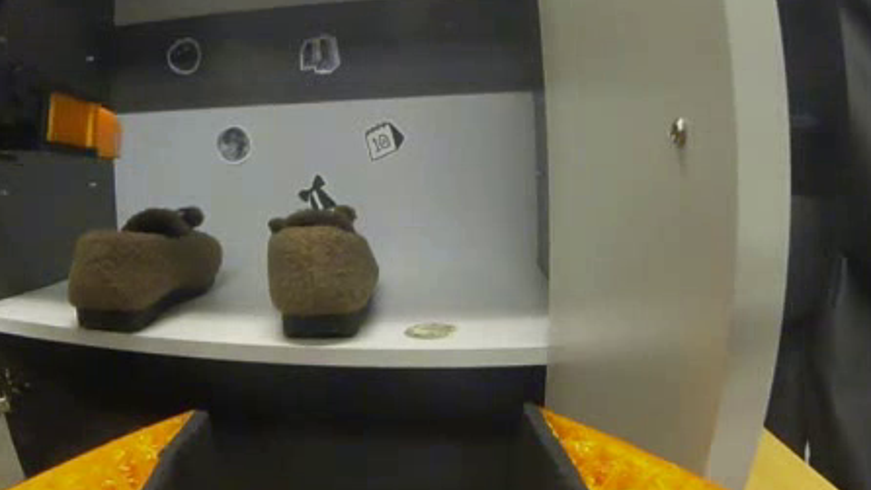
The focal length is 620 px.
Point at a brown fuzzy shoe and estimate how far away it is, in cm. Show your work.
Location: (319, 248)
Opposite edges: (268, 271), (377, 271)
Apparent size = 377 - 268 = 109 px
True size ≈ 7.7 cm
Distance = focal length × true size / apparent size = 620 × 7.7 / 109 = 43.8 cm
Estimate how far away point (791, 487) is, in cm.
57.1
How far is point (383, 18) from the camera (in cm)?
67.3
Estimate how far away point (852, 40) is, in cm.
77.3
